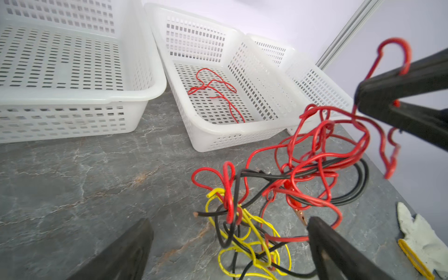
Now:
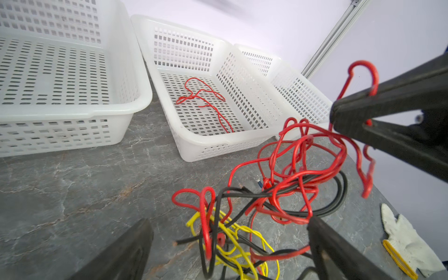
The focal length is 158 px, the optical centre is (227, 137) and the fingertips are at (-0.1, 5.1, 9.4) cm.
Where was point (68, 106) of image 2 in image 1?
[87, 91]
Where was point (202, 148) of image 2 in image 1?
[215, 138]
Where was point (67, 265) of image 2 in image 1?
[87, 244]
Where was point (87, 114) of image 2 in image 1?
[105, 100]
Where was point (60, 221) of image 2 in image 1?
[80, 203]
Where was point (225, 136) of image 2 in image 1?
[238, 125]
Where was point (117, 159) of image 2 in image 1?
[131, 146]
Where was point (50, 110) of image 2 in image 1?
[70, 95]
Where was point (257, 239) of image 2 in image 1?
[269, 229]
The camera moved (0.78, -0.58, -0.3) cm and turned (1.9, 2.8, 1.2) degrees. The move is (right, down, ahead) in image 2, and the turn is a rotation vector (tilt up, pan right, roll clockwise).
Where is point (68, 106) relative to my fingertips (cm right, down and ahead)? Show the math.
In image 1: (87, 91)
Lens distortion: small
Without the rotation = (87, 91) rotated by (-1.9, -2.8, -1.2) degrees = (73, 98)
Shift in y = 98 - 106 = -8 px, too small to triangulate
Estimated depth: about 14.6 cm
Right of the camera: about -14.7 cm
Down from the camera: about -2.7 cm
Offset = (right, down, depth) - fingertips = (-14.7, -2.7, 14.6) - (-0.1, 5.1, 9.4) = (-14.6, -7.8, 5.2) cm
Between the fingers? no
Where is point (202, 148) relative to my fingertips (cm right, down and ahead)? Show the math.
In image 1: (215, 138)
Lens distortion: small
Without the rotation = (215, 138) rotated by (-1.9, -2.8, -1.2) degrees = (207, 144)
Shift in x = 207 - 202 = 5 px, too small to triangulate
Estimated depth: about 23.3 cm
Right of the camera = (x - centre x) * depth / focal length = (202 - 227) * 23.3 / 158 = -3.7 cm
Down from the camera = (y - centre y) * depth / focal length = (148 - 137) * 23.3 / 158 = 1.6 cm
Offset = (right, down, depth) - fingertips = (-3.7, 1.6, 23.3) - (-0.1, 5.1, 9.4) = (-3.6, -3.5, 13.9) cm
Between the fingers? no
